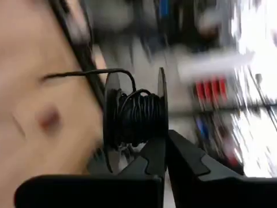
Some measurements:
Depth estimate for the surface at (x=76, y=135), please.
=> 68.6cm
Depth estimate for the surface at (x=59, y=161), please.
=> 59.7cm
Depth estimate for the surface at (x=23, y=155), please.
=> 49.7cm
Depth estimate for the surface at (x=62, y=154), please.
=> 61.5cm
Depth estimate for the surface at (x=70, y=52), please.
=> 70.3cm
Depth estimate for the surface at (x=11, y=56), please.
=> 50.1cm
